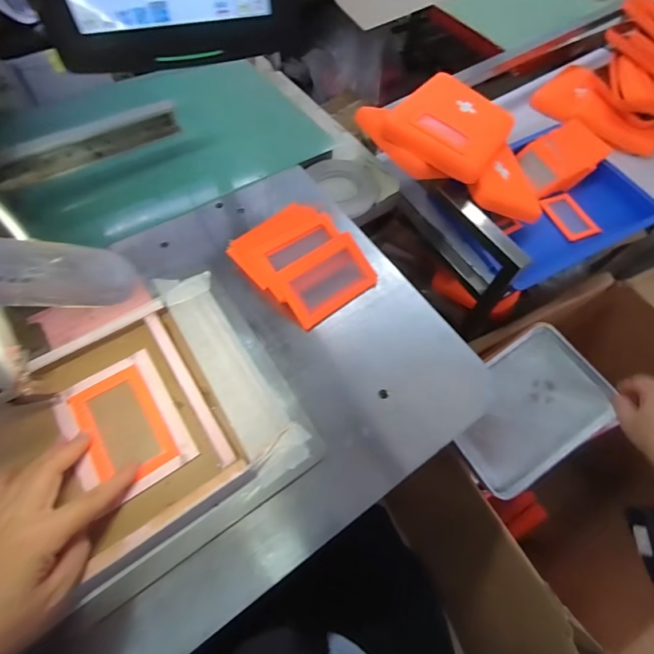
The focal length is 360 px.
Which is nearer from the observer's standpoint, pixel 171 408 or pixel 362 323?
pixel 171 408

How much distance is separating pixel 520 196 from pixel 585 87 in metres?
0.373

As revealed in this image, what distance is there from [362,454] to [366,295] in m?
0.175

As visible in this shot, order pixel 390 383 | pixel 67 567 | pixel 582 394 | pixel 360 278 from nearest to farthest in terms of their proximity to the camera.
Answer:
pixel 67 567 → pixel 390 383 → pixel 360 278 → pixel 582 394

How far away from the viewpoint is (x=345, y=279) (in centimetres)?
41.1

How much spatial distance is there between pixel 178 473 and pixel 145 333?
0.474 ft

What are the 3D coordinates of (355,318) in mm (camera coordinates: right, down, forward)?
(32, -9, 401)

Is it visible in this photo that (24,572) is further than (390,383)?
No

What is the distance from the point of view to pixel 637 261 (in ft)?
4.653

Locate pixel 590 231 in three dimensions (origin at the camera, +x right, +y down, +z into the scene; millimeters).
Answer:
(477, -174, 653)

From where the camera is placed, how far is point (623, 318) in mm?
726

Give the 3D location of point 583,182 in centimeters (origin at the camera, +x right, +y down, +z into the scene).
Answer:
(50.5, -28.3, 71.0)

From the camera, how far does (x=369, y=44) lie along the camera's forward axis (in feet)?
3.260

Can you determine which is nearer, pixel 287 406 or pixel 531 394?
pixel 287 406

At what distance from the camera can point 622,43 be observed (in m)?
0.733

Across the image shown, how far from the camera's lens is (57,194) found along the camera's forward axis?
1.454ft

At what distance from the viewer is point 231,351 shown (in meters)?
0.371

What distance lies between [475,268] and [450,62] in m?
1.613

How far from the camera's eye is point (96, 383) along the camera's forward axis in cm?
34.6

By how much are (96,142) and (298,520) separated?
0.506m

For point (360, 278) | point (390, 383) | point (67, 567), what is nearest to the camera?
point (67, 567)

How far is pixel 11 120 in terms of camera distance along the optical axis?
20.26 inches

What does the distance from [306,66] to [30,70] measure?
73.3 centimetres
